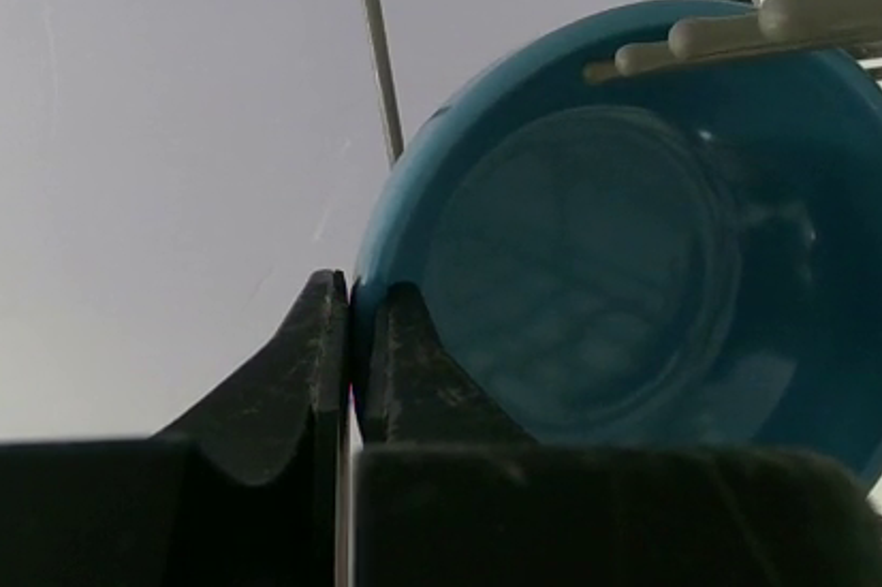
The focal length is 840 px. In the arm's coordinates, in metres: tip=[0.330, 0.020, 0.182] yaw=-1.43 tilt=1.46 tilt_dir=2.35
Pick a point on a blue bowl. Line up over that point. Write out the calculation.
Blue bowl: pixel (671, 259)
Spot straight below the gripper: (475, 273)
Error right in the picture: about 0.004 m
Error up in the picture: about -0.015 m
Picture right, in the arm's axes = (cos(yaw), sin(yaw)) = (cos(-1.43), sin(-1.43)) = (0.140, -0.990)
Picture up, in the arm's axes = (-sin(yaw), cos(yaw)) = (0.990, 0.140)
Move = error right * picture right + error up * picture up = 0.004 * (0.140, -0.990) + (-0.015) * (0.990, 0.140) = (-0.014, -0.006) m
Target = tip + move = (0.330, 0.020) + (-0.014, -0.006) = (0.316, 0.014) m
Distance to move = sqrt((-0.014)^2 + (-0.006)^2) = 0.015 m
Already lined up (within 0.02 m)? 0.015 < 0.02, so yes
